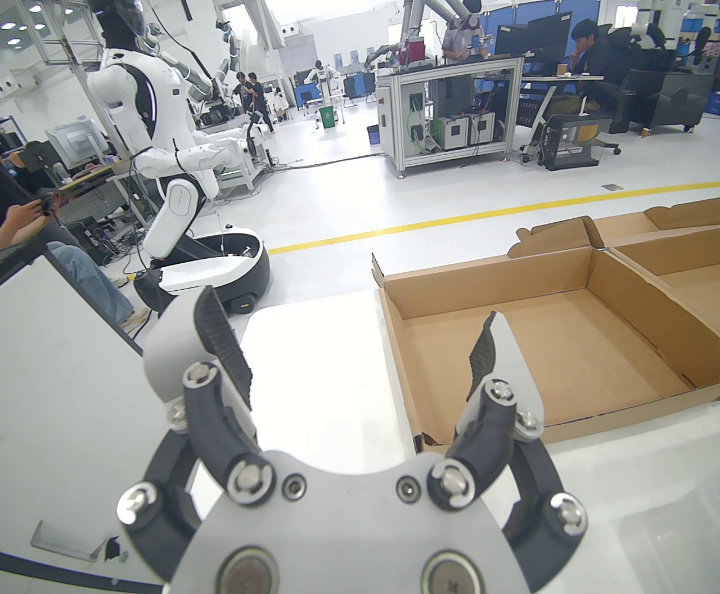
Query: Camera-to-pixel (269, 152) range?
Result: Around 4.37 m
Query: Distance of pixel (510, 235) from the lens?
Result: Around 1.77 m
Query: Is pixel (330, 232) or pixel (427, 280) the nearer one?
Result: Pixel (427, 280)
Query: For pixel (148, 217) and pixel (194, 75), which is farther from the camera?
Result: Pixel (148, 217)
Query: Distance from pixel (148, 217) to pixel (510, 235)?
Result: Around 3.82 m
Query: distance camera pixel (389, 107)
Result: Around 2.59 m
